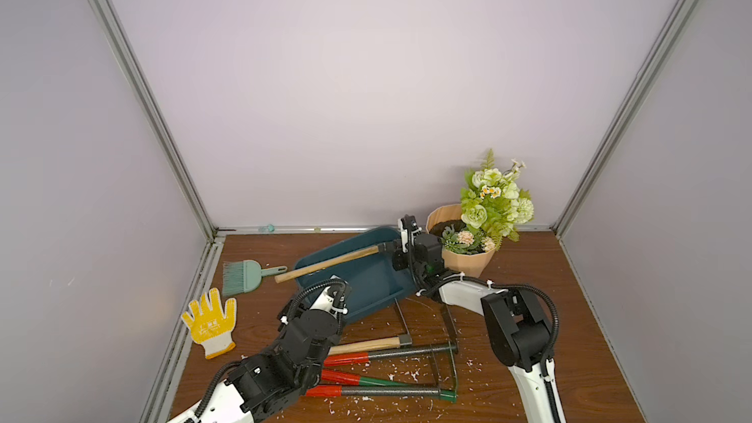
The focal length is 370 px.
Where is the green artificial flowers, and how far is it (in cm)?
(494, 210), 89.7 cm
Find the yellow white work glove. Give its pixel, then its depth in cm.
(212, 328), 100.4 cm
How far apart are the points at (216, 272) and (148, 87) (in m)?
0.519
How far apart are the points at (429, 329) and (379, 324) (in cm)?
13.6
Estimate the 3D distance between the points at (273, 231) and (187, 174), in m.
0.319
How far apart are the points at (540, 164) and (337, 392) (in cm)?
85.1
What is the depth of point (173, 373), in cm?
95.3
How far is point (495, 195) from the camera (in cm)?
87.6
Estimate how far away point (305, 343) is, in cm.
50.6
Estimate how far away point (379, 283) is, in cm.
118.8
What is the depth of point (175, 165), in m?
1.040
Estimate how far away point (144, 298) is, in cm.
108.7
